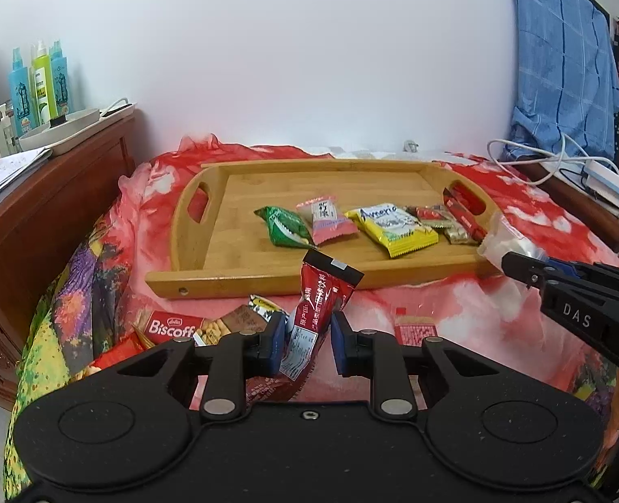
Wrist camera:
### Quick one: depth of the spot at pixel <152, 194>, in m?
0.420 m

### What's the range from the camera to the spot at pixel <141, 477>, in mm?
36 mm

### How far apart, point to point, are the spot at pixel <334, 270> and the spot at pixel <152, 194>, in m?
0.374 m

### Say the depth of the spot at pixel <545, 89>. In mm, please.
531 mm

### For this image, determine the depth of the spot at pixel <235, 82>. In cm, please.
56.4 cm

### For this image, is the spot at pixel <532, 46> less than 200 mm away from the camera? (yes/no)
no

